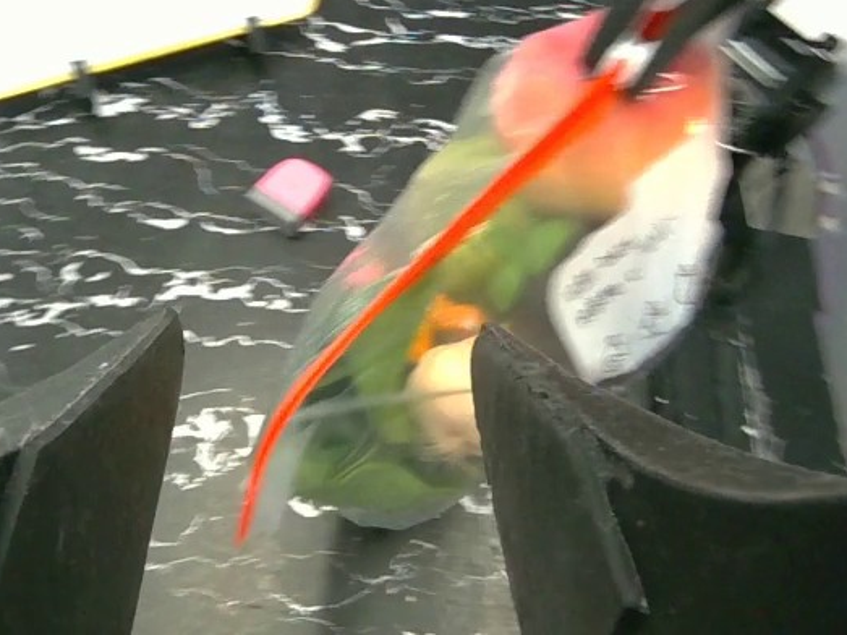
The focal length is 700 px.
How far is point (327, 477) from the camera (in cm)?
23.1
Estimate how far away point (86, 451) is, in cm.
9.6
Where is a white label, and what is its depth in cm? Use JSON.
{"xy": [624, 290], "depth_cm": 21.9}
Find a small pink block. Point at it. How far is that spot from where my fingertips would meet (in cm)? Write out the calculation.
Where the fingertips would meet: at (322, 341), depth: about 14.9 cm
Small pink block: at (290, 190), depth: about 51.7 cm
Ahead = object depth - fingertip depth = 51.7 - 14.9 = 36.8 cm
Right of the fingertips: about -2.9 cm
Down from the fingertips: about -6.5 cm
Straight-line distance = sqrt(ahead^2 + right^2 + down^2) = sqrt(36.8^2 + (-2.9)^2 + (-6.5)^2) = 37.5 cm
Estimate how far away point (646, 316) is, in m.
0.22
